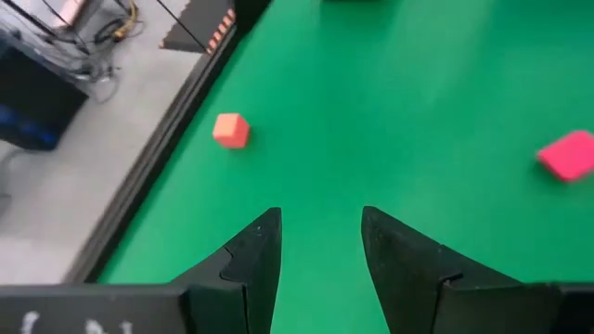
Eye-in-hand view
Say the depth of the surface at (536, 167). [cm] The depth is 26.6 centimeters.
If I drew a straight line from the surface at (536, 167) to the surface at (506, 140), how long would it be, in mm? My estimate is 35 millimeters.
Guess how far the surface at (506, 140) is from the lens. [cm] Around 28.3 centimeters.
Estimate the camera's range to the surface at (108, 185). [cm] That's 169.2 centimeters.
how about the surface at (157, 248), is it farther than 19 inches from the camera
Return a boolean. False
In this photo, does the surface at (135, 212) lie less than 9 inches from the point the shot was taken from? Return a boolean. False
